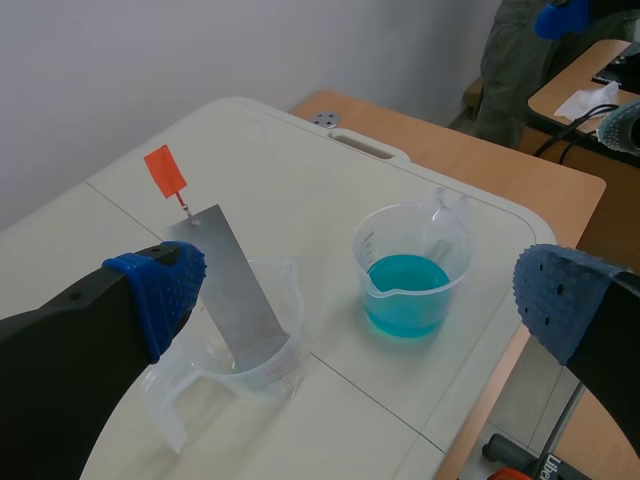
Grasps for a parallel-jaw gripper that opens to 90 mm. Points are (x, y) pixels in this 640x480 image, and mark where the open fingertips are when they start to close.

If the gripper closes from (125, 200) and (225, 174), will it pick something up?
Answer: Yes

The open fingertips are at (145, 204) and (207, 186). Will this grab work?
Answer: Yes

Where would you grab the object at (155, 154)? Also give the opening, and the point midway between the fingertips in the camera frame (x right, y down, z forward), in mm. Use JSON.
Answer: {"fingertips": [[147, 204], [202, 179]], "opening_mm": 39, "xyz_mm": [-96, -37, 256]}

